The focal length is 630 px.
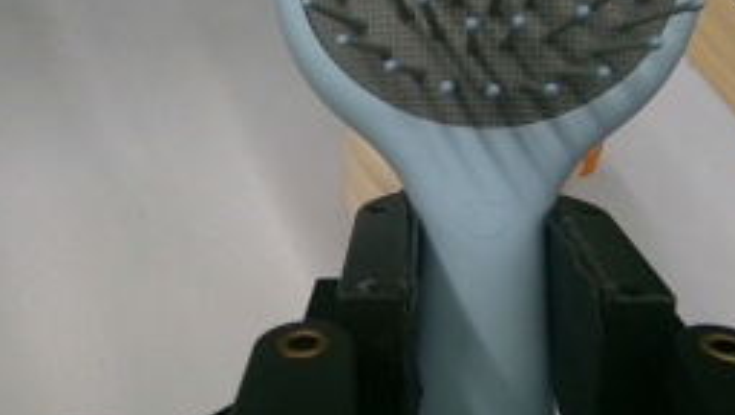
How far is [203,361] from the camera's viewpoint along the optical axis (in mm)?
295

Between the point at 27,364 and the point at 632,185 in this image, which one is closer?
the point at 27,364

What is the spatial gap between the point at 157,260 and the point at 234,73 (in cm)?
11.6

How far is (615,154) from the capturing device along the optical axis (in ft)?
1.137

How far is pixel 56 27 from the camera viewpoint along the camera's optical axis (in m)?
0.371

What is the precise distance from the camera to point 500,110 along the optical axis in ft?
0.302

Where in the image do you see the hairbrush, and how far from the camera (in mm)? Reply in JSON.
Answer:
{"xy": [482, 67], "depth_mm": 92}

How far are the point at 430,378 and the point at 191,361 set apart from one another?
231 millimetres

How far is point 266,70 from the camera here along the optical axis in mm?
364

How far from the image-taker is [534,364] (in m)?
0.086

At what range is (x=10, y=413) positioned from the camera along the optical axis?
28.4 cm

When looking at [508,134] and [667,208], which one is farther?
[667,208]

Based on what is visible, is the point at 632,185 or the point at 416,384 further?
the point at 632,185

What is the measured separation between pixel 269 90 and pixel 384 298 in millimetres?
300

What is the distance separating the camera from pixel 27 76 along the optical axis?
356mm

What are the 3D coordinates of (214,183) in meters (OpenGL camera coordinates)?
(-0.079, 0.013, -0.332)

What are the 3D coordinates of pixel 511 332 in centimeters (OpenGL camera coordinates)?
(2.0, -1.8, -8.7)
